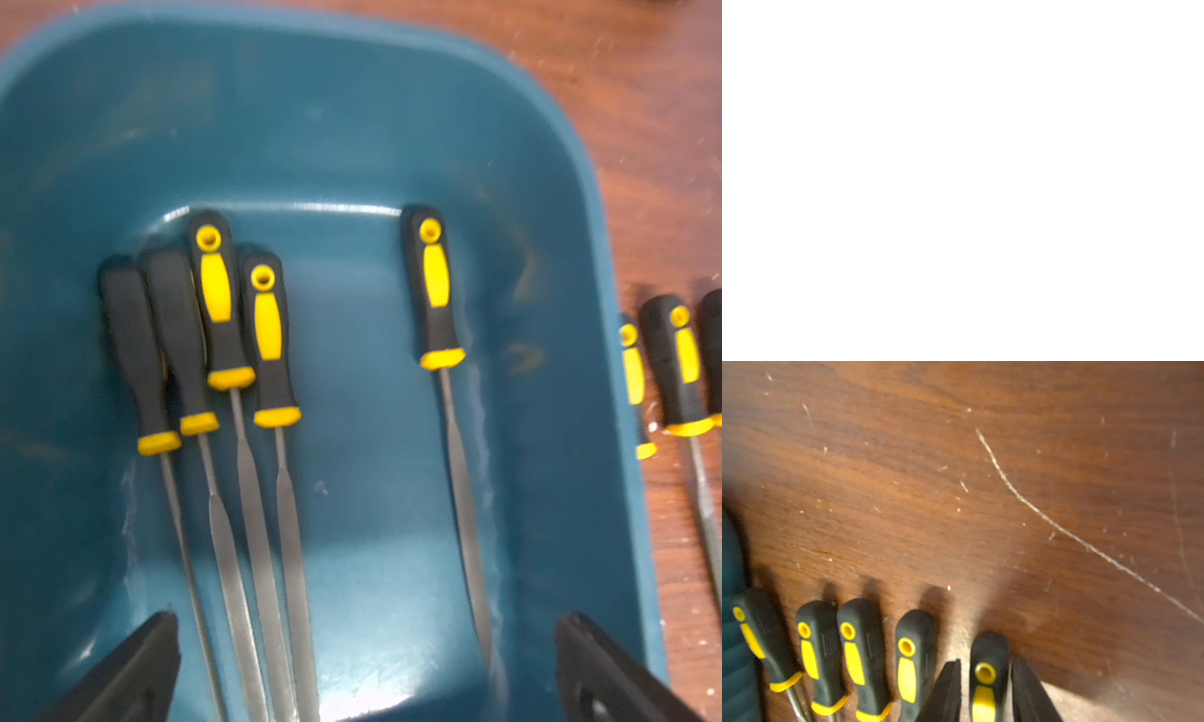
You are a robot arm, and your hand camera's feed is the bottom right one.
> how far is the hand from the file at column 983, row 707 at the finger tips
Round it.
Something like 0.01 m.
